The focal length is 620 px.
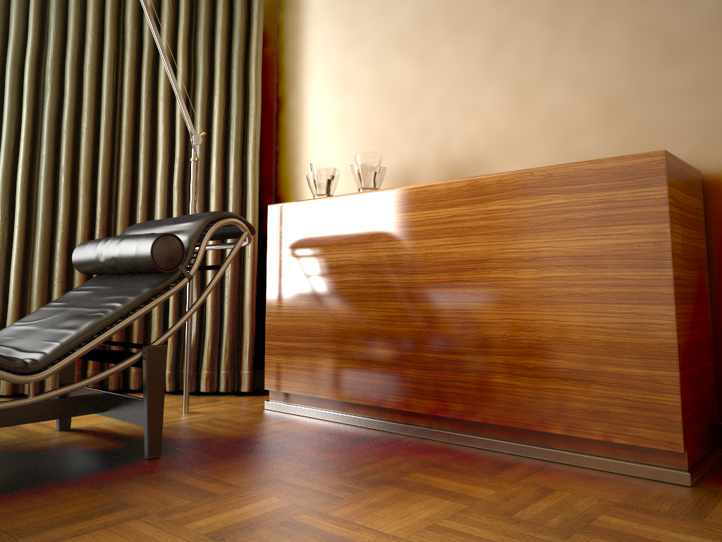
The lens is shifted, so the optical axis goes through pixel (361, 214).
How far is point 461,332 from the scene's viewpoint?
6.89 feet

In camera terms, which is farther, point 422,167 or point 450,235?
point 422,167

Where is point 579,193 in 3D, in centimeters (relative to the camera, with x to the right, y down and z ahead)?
(66, -6, 188)

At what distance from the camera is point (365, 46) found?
3117mm

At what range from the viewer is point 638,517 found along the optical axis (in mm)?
1404

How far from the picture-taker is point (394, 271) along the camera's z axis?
7.58 feet

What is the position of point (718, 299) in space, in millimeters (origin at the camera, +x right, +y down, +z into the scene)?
(1147, 272, 2000)

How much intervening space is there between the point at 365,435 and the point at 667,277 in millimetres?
1144

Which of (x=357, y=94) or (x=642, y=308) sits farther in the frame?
(x=357, y=94)

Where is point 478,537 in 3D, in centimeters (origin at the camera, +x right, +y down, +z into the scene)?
(24, 67, 129)

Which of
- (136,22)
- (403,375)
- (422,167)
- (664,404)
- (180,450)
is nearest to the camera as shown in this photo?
(664,404)

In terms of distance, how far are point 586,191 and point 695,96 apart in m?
0.61

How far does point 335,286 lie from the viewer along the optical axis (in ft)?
8.18

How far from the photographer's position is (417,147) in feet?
9.33

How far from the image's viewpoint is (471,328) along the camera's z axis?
2077mm

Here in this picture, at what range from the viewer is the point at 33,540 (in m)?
1.27

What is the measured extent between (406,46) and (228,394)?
1918mm

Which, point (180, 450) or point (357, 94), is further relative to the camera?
point (357, 94)

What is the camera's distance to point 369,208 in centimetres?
242

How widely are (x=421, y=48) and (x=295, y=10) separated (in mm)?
965

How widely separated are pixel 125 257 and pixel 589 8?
1.92 m

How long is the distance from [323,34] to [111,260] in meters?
1.75

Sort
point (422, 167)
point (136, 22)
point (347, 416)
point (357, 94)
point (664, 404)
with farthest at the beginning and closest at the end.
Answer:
point (136, 22)
point (357, 94)
point (422, 167)
point (347, 416)
point (664, 404)
